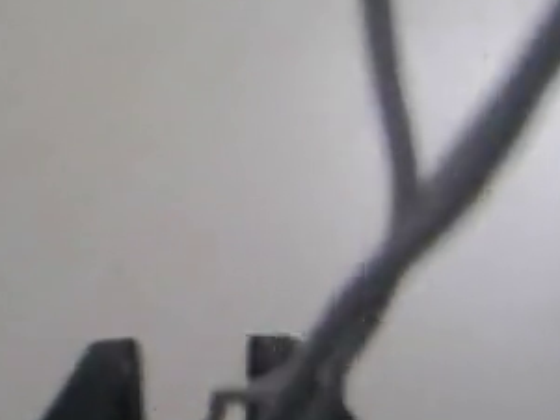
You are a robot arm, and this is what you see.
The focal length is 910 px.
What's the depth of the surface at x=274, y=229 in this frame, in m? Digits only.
0.391
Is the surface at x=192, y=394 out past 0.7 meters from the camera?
No
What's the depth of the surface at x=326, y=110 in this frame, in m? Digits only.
0.446
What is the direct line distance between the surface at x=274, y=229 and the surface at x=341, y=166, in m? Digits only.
0.053
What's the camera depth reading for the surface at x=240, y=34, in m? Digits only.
0.472
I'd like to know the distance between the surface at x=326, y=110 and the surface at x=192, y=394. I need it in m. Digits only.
0.170
